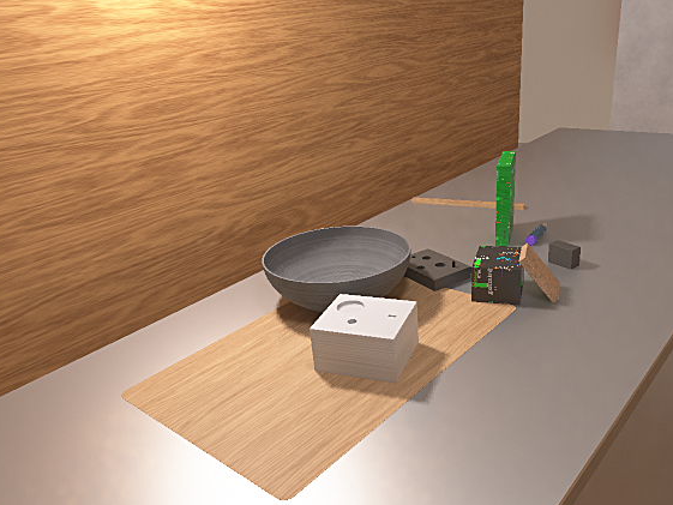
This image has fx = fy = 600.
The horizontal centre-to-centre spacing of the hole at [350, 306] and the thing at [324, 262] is 170 mm.
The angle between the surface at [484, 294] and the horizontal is 90 deg.
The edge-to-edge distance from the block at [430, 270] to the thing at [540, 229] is 174 mm.
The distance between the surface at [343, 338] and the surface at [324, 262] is 333 mm.
